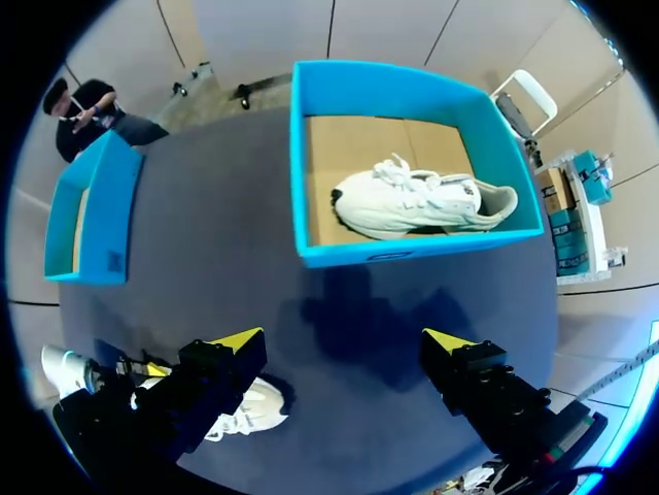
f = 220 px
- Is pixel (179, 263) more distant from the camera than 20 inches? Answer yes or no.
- no
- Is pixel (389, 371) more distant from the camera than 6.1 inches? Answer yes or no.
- yes
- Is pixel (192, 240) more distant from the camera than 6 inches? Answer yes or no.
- yes
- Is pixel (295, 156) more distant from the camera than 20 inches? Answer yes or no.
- no
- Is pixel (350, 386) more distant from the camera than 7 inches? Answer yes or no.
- yes
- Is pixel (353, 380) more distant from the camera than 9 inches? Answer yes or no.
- yes
